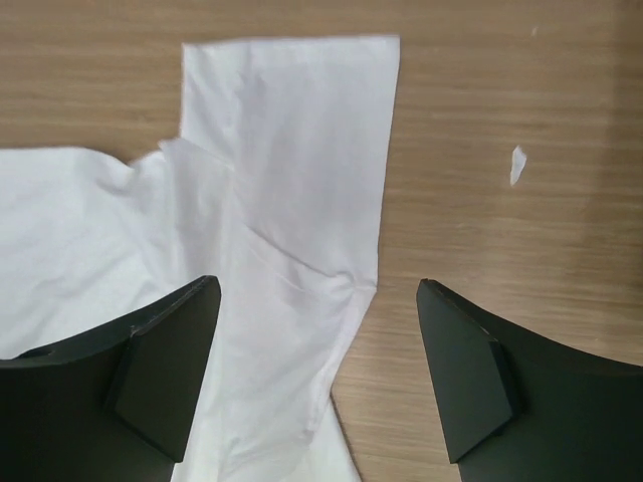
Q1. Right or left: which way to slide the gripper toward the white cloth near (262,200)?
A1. Looks like left.

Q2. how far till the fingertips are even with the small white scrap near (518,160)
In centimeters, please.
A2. 15.3 cm more.

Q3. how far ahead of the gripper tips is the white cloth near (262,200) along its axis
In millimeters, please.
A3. Around 149 mm forward.

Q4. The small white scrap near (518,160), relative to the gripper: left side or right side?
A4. Easy: right.

